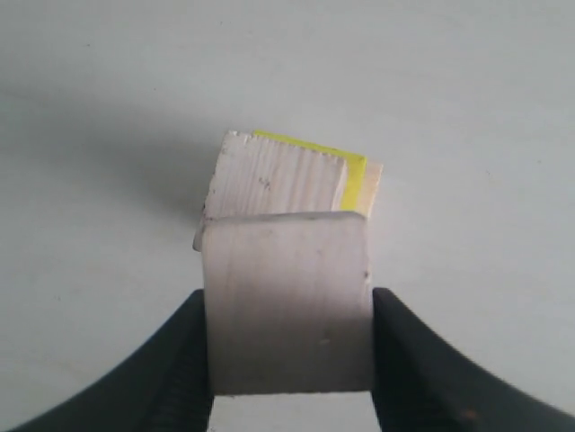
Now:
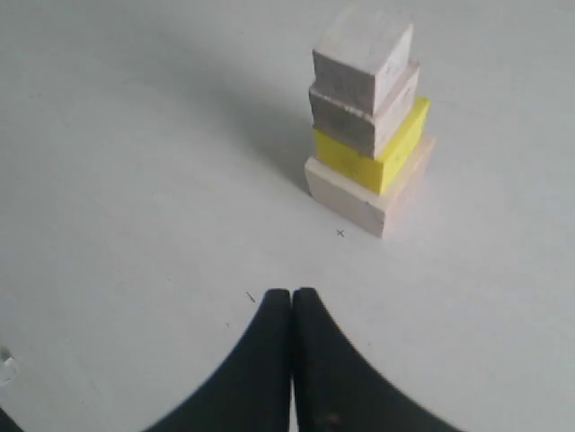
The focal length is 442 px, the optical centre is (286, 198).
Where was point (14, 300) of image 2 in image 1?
out of view
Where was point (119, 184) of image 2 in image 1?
[17, 305]
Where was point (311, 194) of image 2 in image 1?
hidden
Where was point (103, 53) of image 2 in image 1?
out of view
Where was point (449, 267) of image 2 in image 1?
[434, 285]
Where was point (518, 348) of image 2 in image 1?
[533, 355]
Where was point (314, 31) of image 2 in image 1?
[176, 24]
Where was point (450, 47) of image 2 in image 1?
out of view
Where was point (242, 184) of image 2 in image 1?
[164, 257]
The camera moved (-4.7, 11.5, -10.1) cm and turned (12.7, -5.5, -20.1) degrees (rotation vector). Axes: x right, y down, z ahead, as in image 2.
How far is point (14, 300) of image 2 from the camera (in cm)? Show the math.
In image 1: out of view, so can't triangulate
Depth by eye ≈ 46.8 cm
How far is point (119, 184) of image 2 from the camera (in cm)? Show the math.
In image 1: (17, 305)
Lens distortion: small
With the camera's turn undone = (17, 305) rotated by (-12.7, 5.5, 20.1) degrees = (22, 309)
Disparity in y = 309 - 184 = 125 px
Pixels from centre = 309 - 198 = 111 px
Depth = (focal length * move down - pixels from centre * move ahead) / disparity = (442 * 11.5 - 111 * (-10.1)) / 125 = (5083 - (-1121.1)) / 125 = 6204.1 / 125 = 49.6 cm
